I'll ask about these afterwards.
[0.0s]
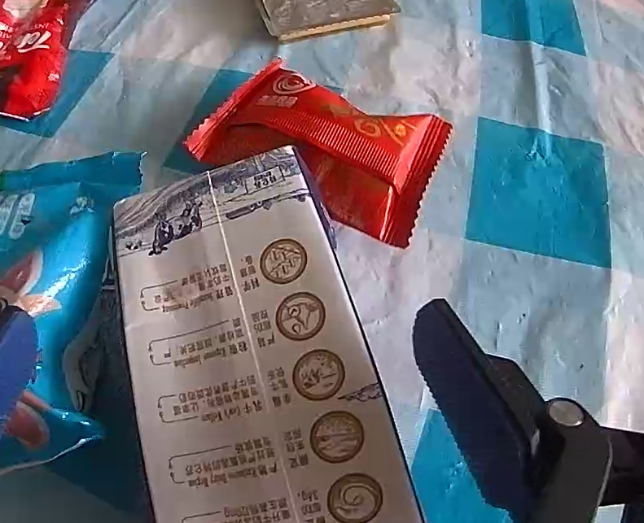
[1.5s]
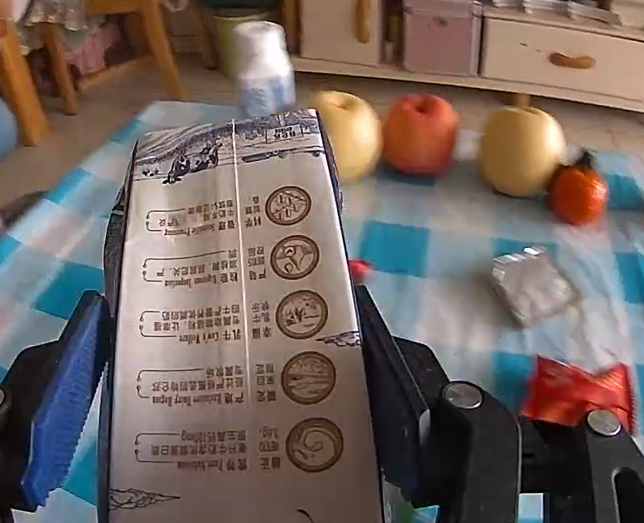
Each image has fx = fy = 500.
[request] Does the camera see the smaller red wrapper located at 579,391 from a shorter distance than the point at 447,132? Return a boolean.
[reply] True
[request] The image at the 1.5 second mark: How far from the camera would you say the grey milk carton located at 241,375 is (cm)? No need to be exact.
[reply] 10 cm.
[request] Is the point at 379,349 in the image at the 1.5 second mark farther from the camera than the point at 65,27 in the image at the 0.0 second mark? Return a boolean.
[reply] False
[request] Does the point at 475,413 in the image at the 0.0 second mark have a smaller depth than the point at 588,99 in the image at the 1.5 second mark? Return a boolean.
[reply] True
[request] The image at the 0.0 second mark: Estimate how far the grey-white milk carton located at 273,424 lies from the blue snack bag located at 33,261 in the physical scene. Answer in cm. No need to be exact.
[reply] 8 cm.
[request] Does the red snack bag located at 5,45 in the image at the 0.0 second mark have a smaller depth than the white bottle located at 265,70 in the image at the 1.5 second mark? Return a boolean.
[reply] True
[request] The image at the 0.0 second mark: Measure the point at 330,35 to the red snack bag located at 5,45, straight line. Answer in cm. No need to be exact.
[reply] 16 cm.
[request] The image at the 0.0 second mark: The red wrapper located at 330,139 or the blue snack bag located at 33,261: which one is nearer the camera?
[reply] The blue snack bag.
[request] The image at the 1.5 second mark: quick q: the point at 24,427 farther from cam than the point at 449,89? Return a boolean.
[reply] False
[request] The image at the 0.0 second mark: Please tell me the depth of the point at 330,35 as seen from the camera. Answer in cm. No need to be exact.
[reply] 21 cm.
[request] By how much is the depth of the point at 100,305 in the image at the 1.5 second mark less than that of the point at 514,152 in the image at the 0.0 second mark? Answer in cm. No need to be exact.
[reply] 8 cm.
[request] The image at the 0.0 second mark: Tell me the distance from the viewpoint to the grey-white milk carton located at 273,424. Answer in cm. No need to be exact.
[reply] 10 cm.
